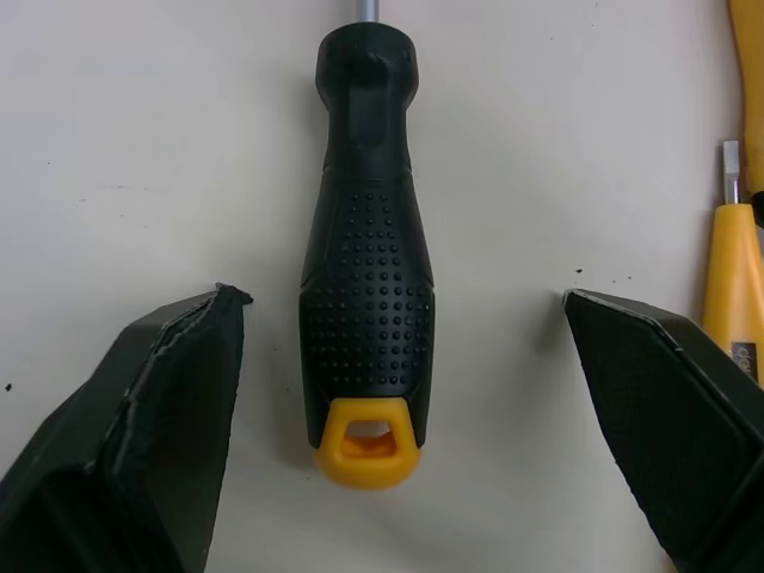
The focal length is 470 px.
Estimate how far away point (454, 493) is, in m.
0.096
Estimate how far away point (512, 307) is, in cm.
10.2
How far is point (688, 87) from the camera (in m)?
0.109
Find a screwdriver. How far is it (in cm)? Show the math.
Location: (368, 273)
Endpoints: (306, 255), (427, 255)
Size in the image = 427 − 306 = 121 px
Physical size ≈ 2.2 cm
Distance from the camera = focal length × physical size / size in the image = 470 × 2.2 / 121 = 8.5 cm
